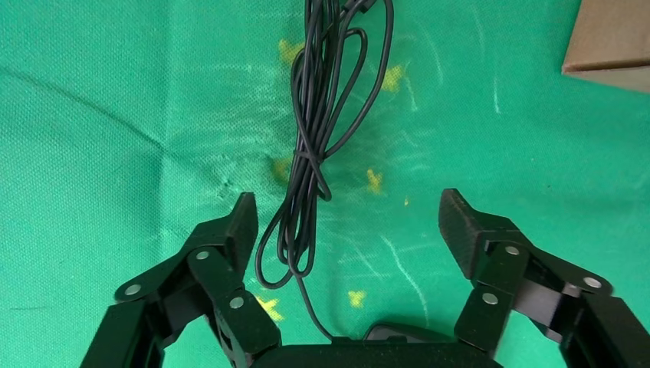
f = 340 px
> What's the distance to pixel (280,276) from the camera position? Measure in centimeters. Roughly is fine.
21 cm from the camera.
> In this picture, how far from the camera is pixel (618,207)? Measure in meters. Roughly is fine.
Roughly 0.26 m.
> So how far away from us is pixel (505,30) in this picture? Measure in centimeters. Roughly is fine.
It's about 20 cm away.
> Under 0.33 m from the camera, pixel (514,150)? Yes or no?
Yes.
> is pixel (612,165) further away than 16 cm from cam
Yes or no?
Yes.
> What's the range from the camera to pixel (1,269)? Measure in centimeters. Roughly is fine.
The depth is 17 cm.
